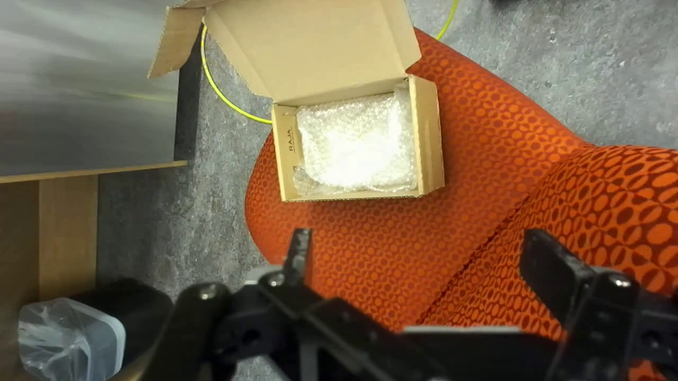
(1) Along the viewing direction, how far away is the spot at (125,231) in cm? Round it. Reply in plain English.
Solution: It's about 161 cm away.
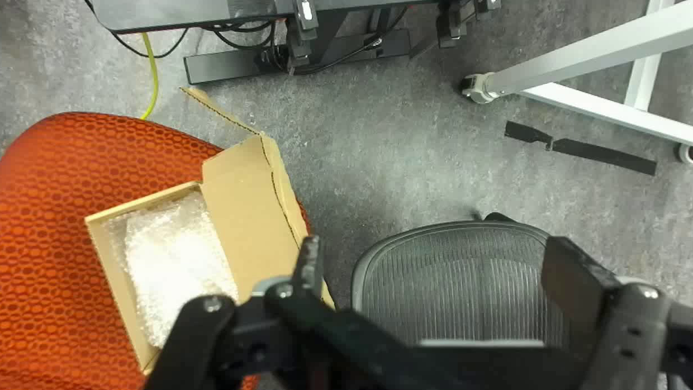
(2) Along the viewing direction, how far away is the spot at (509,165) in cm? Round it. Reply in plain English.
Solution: It's about 131 cm away.
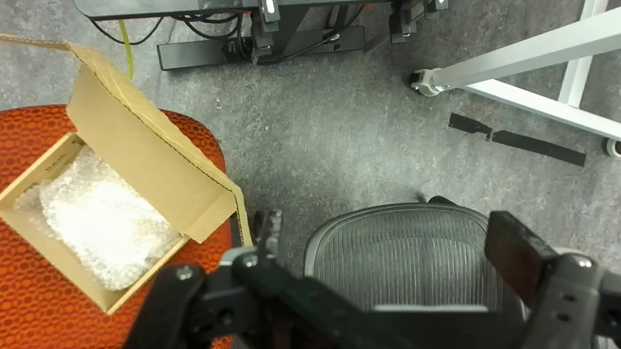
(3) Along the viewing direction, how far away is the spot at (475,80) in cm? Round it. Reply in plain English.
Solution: It's about 103 cm away.
